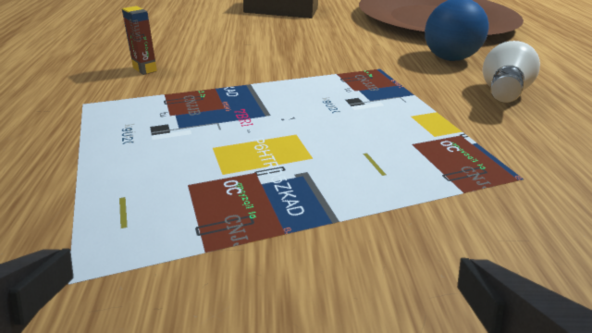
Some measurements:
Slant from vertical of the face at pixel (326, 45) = 90°
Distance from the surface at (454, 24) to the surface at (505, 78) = 11 cm
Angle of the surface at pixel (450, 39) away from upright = 2°
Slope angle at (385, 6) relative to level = 17°
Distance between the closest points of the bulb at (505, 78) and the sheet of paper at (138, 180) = 5 cm
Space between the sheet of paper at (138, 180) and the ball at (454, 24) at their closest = 7 cm
